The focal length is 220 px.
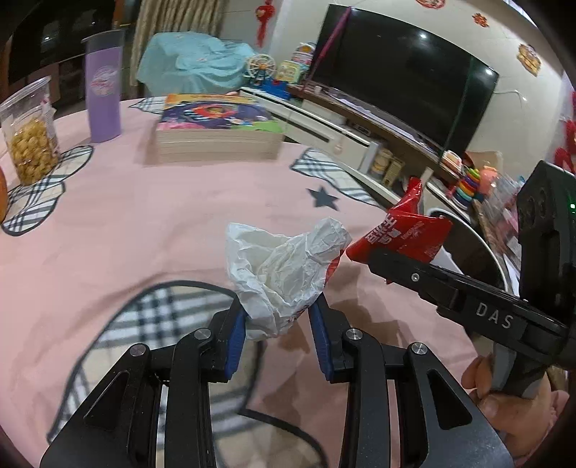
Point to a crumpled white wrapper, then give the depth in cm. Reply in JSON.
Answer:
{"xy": [284, 270], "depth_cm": 10.3}

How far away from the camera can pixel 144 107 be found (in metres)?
0.384

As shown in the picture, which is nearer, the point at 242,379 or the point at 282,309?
the point at 282,309

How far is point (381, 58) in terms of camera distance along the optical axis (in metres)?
0.942

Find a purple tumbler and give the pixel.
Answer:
(103, 86)

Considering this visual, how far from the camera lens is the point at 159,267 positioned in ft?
0.509

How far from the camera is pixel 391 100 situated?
1.071m

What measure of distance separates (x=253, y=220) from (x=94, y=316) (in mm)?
168

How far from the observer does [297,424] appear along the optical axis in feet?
0.338

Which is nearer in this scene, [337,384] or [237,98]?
[337,384]

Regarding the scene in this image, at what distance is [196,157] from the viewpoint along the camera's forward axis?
0.263 metres

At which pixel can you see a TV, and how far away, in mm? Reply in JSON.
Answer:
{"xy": [403, 72], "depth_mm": 904}

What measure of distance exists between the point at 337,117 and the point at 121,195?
4.538 ft

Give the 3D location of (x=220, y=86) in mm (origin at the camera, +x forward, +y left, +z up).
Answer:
(1422, 450, 1191)

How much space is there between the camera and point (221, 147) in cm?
26.8

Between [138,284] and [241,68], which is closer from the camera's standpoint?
[138,284]

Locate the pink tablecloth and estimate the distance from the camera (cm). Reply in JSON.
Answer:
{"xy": [144, 223], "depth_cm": 17.9}

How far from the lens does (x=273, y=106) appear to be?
4.687ft

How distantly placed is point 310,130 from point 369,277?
4.485 ft

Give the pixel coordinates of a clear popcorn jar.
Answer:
(31,133)

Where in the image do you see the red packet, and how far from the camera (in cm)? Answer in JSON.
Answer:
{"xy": [400, 230], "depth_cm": 12.7}

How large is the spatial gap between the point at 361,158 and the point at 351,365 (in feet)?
4.481

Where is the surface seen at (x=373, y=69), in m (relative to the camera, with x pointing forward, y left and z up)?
(1.019, -0.618, 1.069)
